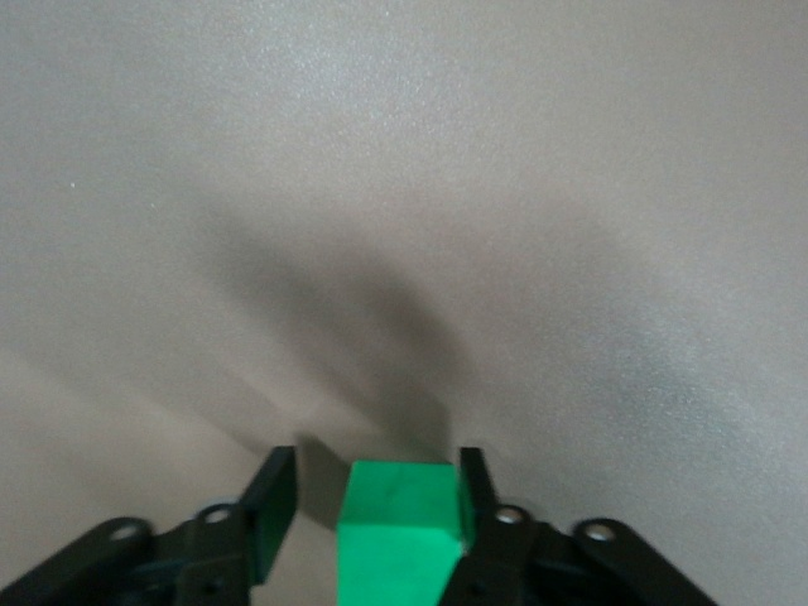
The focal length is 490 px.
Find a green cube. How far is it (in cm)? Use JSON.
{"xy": [399, 537], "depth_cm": 12.7}
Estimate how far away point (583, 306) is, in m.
0.145
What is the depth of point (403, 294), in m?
0.148
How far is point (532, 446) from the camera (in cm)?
15.5
